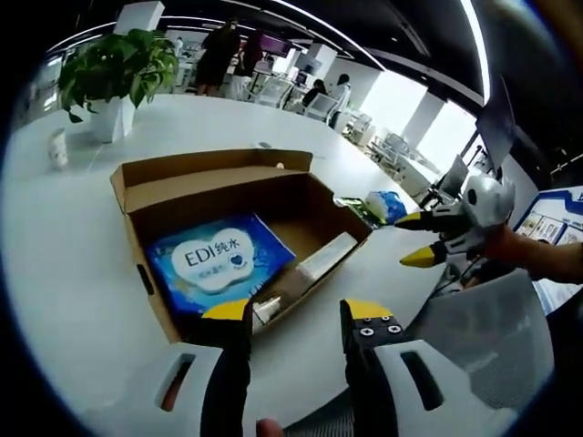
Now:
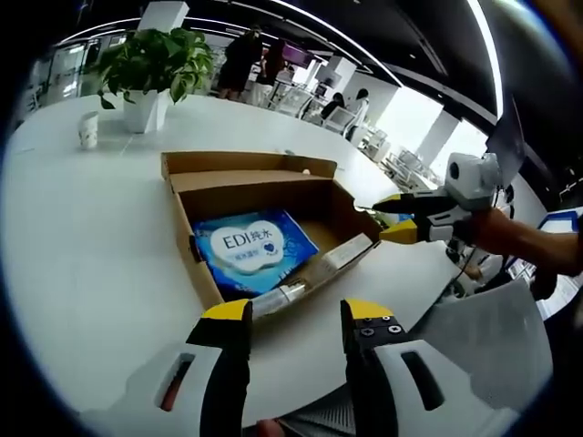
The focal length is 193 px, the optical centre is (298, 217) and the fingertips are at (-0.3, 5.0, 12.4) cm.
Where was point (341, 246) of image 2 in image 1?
[319, 251]
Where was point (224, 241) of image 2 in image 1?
[186, 258]
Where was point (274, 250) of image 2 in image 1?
[243, 263]
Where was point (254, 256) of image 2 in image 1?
[220, 272]
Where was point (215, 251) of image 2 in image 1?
[177, 271]
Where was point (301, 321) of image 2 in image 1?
[279, 339]
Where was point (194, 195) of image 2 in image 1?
[149, 211]
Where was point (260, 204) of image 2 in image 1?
[226, 209]
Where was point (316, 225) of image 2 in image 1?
[291, 226]
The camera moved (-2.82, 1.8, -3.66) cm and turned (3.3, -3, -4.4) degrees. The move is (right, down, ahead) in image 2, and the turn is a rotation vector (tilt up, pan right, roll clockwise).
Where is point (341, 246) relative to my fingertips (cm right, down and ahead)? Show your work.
Match in image 1: (319, 251)
Lens distortion: small
Corrected for the turn = (319, 251) rotated by (-3.3, 3, 4.4) degrees = (326, 265)
Disparity in y = 265 - 246 = 19 px
Pixels from centre = 265 - 217 = 48 px
Depth = (focal length * move down - pixels from centre * move ahead) / disparity = (193 * 1.8 - 48 * (-3.66)) / 19 = (347.4 - (-175.68)) / 19 = 523.08 / 19 = 27.5 cm
Right of the camera = (x - centre x) * depth / focal length = (341 - 298) * 27.5 / 193 = 6.1 cm
Down from the camera = (y - centre y) * depth / focal length = (246 - 217) * 27.5 / 193 = 4.1 cm
From the fingertips = (right, down, depth) - fingertips = (6.1, 4.1, 27.5) - (-0.3, 5.0, 12.4) = (6.4, -0.9, 15.1) cm
Between the fingers? no
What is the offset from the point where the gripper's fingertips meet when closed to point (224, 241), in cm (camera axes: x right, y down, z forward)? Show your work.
Match in image 1: (186, 258)
Lens distortion: too large to triangulate
Depth by eye ~ 23.2 cm
Right of the camera ~ -9.5 cm
Down from the camera ~ 3.1 cm
From the fingertips = (right, down, depth) - fingertips = (-9.5, 3.1, 23.2) - (-0.3, 5.0, 12.4) = (-9.2, -1.9, 10.8) cm
Between the fingers? no
